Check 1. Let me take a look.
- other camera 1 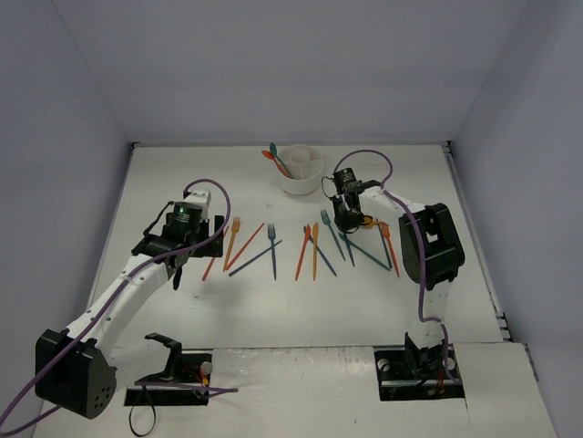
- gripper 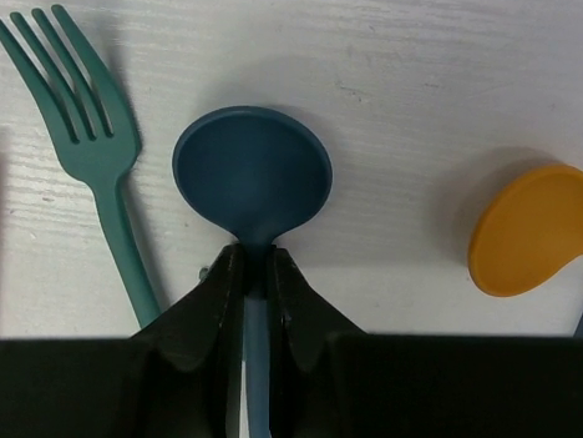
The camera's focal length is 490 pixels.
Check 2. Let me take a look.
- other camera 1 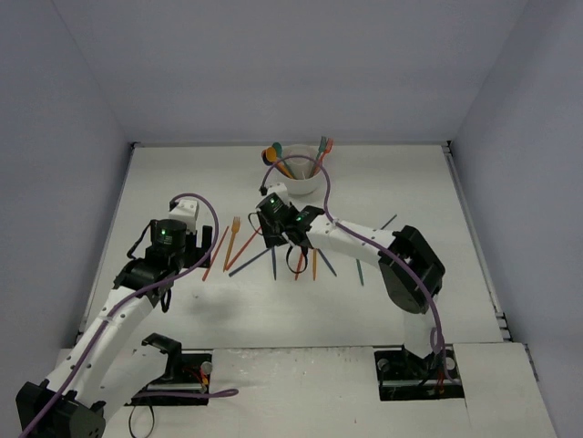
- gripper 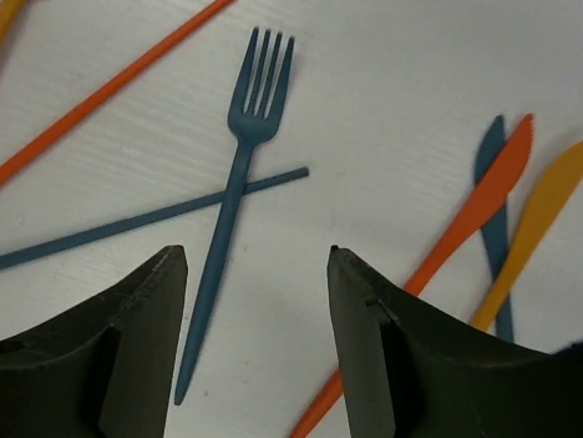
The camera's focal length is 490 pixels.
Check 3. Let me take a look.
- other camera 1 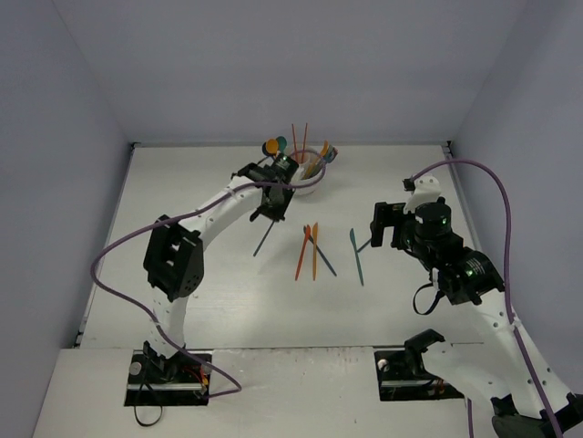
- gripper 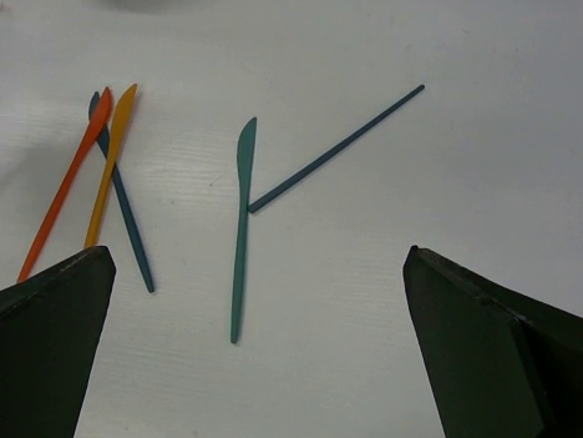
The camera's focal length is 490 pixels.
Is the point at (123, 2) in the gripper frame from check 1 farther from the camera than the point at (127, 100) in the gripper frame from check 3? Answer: No
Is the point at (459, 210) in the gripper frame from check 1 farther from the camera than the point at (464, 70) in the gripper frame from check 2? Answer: No
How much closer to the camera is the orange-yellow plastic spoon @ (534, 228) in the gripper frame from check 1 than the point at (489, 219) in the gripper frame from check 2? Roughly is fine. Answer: 3 inches
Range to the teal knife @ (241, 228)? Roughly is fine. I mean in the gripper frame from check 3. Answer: 16 inches
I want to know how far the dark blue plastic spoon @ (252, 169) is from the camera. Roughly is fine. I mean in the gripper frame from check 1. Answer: 5 inches
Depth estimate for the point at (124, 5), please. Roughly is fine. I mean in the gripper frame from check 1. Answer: 4 inches
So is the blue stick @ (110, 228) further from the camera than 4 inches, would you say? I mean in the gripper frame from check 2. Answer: Yes
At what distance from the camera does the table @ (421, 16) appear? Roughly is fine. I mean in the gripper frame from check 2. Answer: 8 inches
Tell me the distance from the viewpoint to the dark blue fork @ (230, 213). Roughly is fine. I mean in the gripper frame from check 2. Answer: 9 inches
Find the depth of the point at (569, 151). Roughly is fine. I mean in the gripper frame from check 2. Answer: 8 inches
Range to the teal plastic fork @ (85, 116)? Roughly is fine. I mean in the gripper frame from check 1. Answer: 5 inches
